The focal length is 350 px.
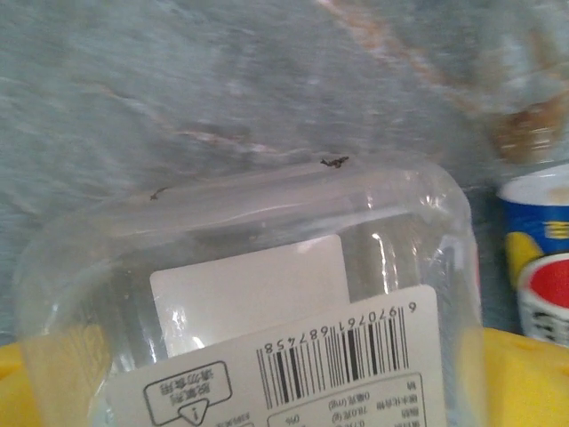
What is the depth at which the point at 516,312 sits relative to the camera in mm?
138

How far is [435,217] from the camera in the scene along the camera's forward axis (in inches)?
4.83

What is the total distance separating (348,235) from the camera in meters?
0.113

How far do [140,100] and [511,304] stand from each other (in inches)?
6.02

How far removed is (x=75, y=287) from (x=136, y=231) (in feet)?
0.076

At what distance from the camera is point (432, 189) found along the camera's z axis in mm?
121

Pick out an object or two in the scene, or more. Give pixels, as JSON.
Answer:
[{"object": "clear bottle", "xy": [267, 268]}]

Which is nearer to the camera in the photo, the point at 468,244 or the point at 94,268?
the point at 94,268

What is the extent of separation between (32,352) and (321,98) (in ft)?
0.328

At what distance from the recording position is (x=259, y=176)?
0.357 ft

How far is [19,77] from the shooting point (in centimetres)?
9.1

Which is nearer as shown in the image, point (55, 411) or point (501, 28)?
point (55, 411)

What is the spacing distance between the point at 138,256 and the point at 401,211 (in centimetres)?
8.5

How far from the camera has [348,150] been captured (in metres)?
0.114

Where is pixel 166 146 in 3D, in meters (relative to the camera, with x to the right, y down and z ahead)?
(-0.033, -0.020, 0.102)

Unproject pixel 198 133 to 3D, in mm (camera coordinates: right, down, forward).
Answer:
(-24, -24, 103)

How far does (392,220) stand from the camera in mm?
119

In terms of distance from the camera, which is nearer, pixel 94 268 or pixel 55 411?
pixel 55 411
